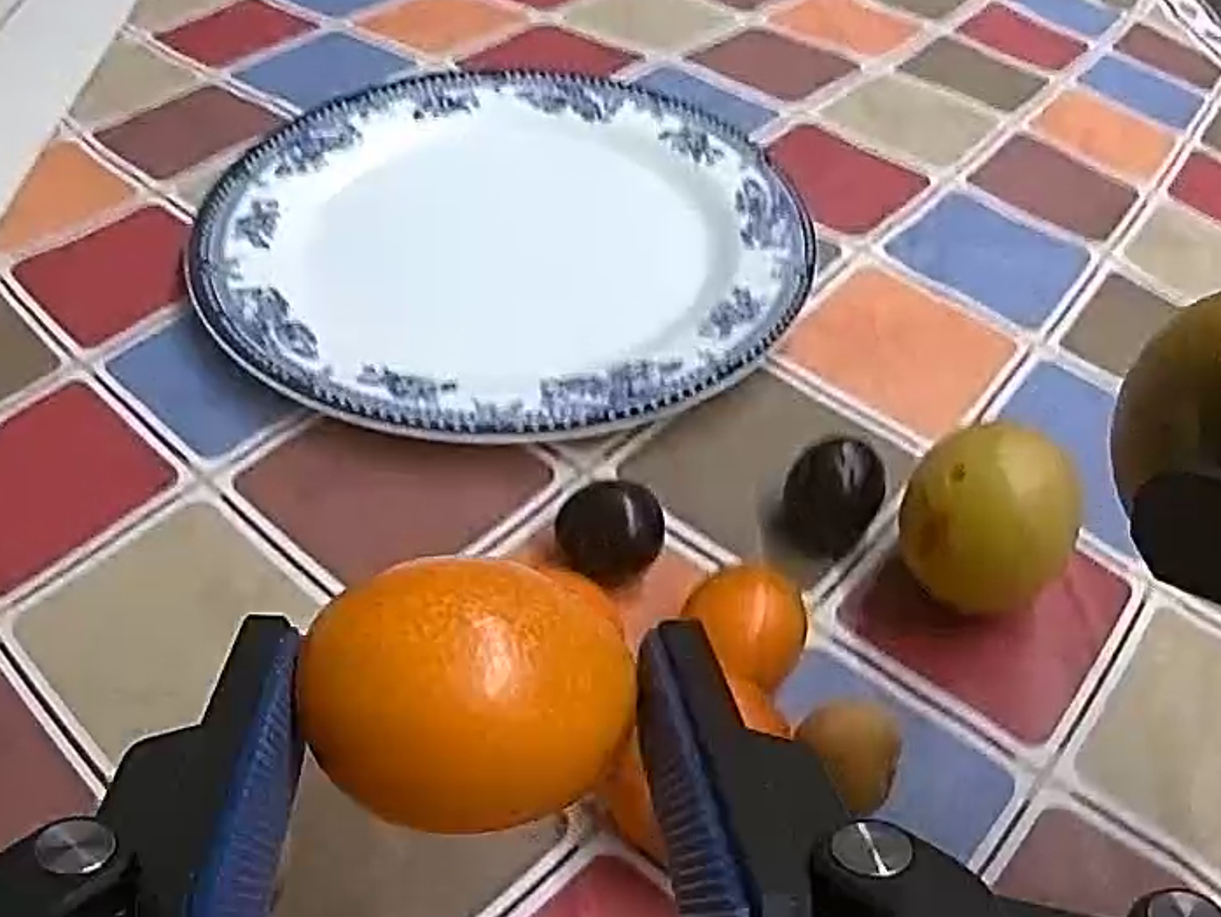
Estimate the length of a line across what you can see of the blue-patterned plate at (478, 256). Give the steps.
Actual size ≈ 21.4 cm
Edges: (189, 255), (814, 255)
Size in the image = 814 - 189 = 625 px
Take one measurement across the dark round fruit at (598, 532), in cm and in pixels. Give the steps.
Actual size ≈ 2.7 cm
Edges: (555, 532), (663, 532)
Size in the image = 663 - 555 = 108 px
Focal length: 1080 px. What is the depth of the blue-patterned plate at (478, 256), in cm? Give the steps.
Depth = focal length * actual size / size in the image = 1080 * 21.4 / 625 = 37.0 cm
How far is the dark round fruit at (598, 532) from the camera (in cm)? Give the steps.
Depth = focal length * actual size / size in the image = 1080 * 2.7 / 108 = 27.0 cm
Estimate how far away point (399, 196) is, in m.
0.400
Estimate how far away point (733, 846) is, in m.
0.081
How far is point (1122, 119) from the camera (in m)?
0.458
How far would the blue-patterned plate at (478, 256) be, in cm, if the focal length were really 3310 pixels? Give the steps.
Depth = focal length * actual size / size in the image = 3310 * 21.4 / 625 = 113.3 cm
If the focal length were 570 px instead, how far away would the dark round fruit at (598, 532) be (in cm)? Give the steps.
Depth = focal length * actual size / size in the image = 570 * 2.7 / 108 = 14.2 cm
